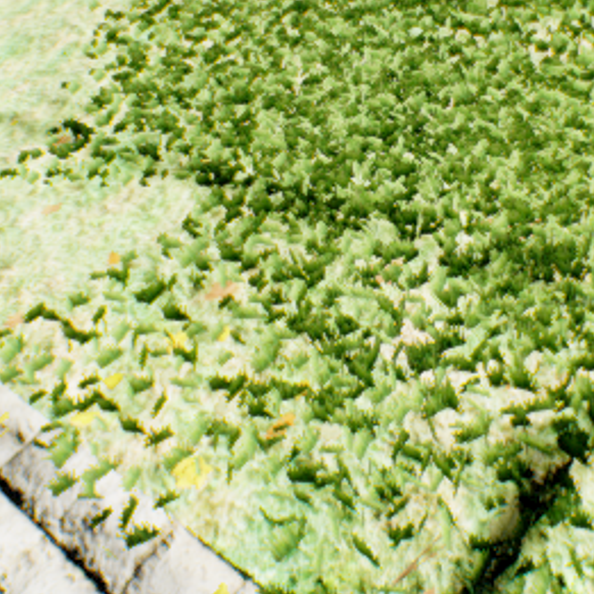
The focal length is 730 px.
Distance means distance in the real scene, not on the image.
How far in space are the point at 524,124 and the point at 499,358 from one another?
135cm

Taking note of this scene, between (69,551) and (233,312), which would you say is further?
(233,312)

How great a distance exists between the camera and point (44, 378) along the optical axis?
3.22 meters

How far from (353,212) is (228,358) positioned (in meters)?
0.85

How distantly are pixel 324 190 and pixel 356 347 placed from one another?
97 cm

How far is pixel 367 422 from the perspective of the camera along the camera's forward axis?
2501 mm

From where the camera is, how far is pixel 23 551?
2661 millimetres

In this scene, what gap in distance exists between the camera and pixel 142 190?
159 inches

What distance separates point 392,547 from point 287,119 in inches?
99.0

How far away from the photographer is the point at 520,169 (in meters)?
3.10

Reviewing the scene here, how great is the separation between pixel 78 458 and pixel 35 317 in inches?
35.6

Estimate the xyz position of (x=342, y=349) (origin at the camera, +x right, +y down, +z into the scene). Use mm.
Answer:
(176, 161, 2695)

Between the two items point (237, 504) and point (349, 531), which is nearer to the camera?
point (349, 531)

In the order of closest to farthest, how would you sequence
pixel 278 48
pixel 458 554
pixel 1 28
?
pixel 458 554 < pixel 278 48 < pixel 1 28

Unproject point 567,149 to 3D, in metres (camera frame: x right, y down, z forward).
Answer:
(1.20, -0.65, 3.04)

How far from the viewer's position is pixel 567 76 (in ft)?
11.3

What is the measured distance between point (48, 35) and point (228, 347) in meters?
4.76

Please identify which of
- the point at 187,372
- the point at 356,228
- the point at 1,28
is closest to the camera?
the point at 187,372

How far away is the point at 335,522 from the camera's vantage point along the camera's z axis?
2.32m

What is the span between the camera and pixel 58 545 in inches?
104

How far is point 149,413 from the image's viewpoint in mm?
2896

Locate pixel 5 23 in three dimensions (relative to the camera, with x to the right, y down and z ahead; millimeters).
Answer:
(-2845, -2719, 7150)

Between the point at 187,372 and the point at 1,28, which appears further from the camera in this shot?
the point at 1,28
